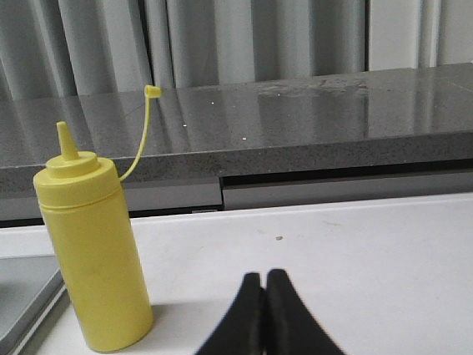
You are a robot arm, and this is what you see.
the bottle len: 201 mm
